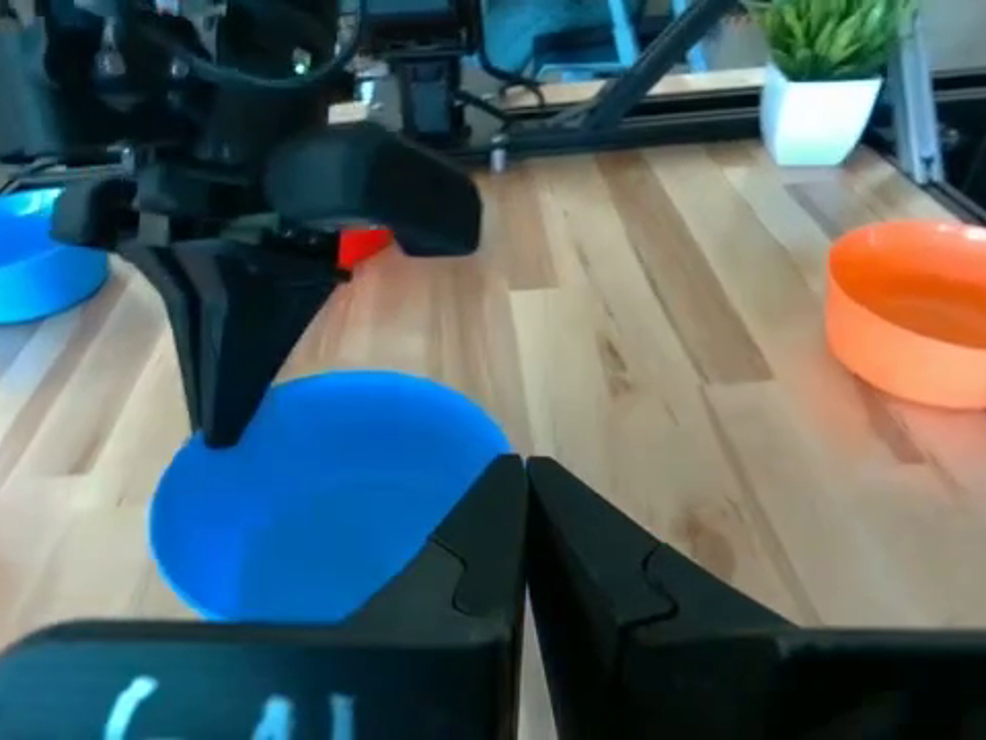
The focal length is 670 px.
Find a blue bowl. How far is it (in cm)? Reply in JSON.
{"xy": [366, 492], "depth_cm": 26.2}
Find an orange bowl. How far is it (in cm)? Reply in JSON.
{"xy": [964, 309], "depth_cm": 36.5}
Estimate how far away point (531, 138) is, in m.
0.57
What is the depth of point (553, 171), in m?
0.56
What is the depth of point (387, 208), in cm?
18.8
